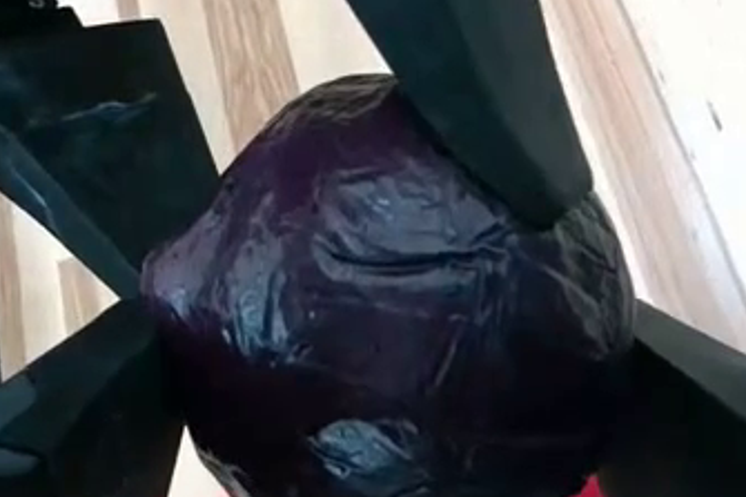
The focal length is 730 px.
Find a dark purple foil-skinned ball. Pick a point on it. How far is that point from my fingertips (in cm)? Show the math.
Where the fingertips would meet: pixel (375, 313), depth ≈ 10.9 cm
Dark purple foil-skinned ball: pixel (397, 328), depth ≈ 7.1 cm
Ahead = object depth − fingertip depth = 7.1 − 10.9 = -3.8 cm
Right of the fingertips ≈ -0.2 cm
Down from the fingertips ≈ -0.5 cm
Distance = √(ahead² + right² + down²) = √((-3.8)² + (-0.2)² + (-0.5)²) = 3.8 cm
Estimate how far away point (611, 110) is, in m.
0.328
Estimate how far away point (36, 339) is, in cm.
43.5
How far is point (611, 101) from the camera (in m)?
0.329
